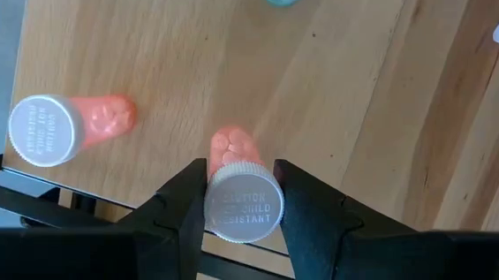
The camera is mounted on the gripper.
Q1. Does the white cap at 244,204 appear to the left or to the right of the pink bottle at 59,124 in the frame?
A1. Right

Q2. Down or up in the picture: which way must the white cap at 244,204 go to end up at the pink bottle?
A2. Up

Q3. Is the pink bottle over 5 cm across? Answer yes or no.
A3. No

